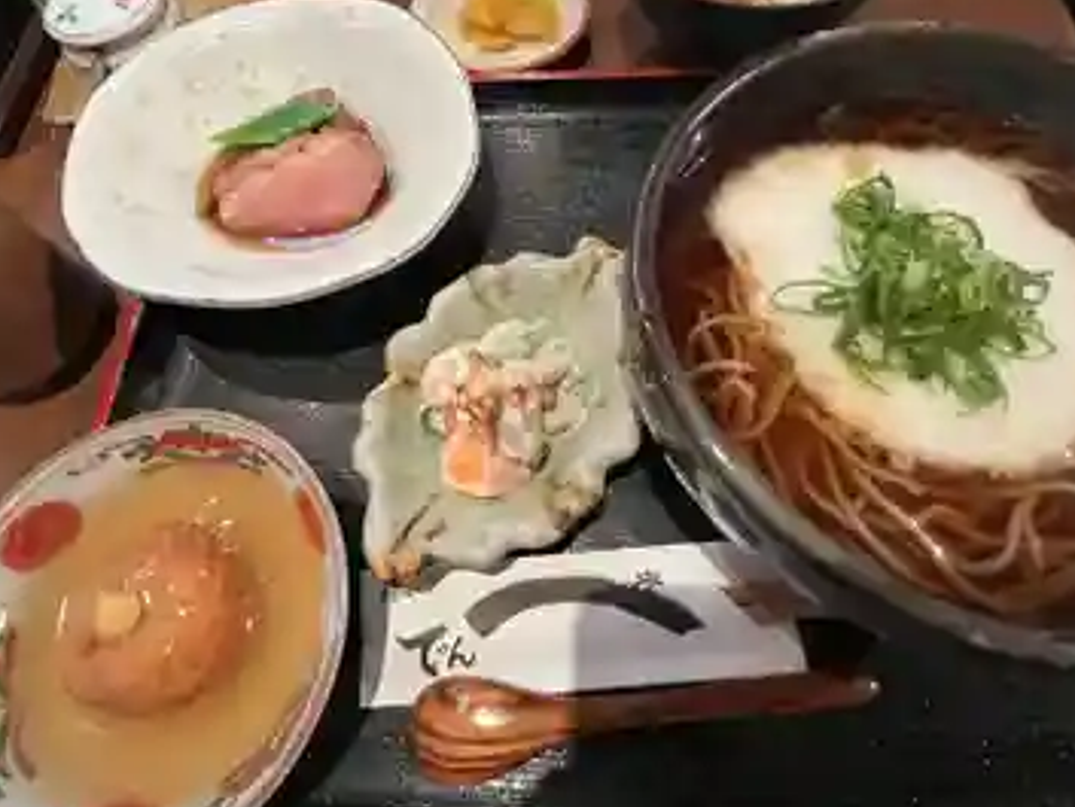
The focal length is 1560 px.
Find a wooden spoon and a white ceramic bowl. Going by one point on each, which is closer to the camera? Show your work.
Wooden spoon: pixel (552, 720), depth ≈ 51.2 cm
White ceramic bowl: pixel (236, 86), depth ≈ 69.4 cm
Comparison: 51.2 < 69.4
Answer: wooden spoon
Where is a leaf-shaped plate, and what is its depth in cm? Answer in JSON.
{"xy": [415, 449], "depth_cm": 56.8}
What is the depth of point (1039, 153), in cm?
56.4
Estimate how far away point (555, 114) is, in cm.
68.4
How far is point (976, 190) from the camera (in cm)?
56.6
